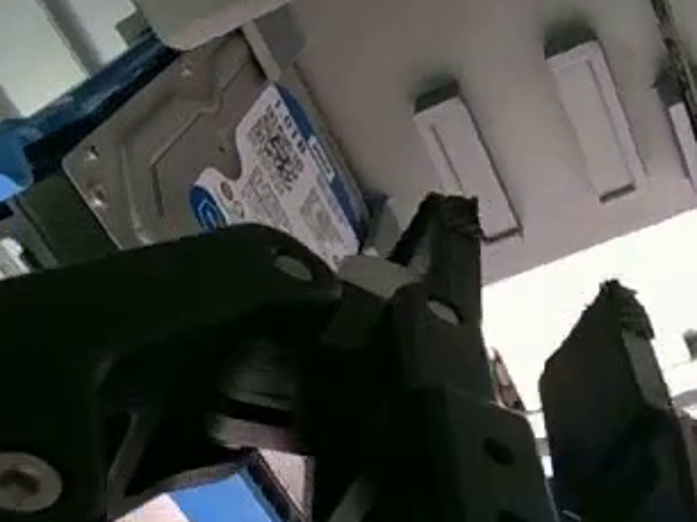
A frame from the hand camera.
How far off is the disk at pixel <210, 167> from whoever took this picture? Give it in cm. Just the number.
22.7
Are the camera and the surface at <217, 386> separated by more than 22 cm? Return a boolean.
false
Checking: how far is the surface at <538, 110> from my camera right now? Give it in cm. Just the number.
30.5
Estimate depth: the surface at <566, 117>. Give it in cm. Just the number.
30.5
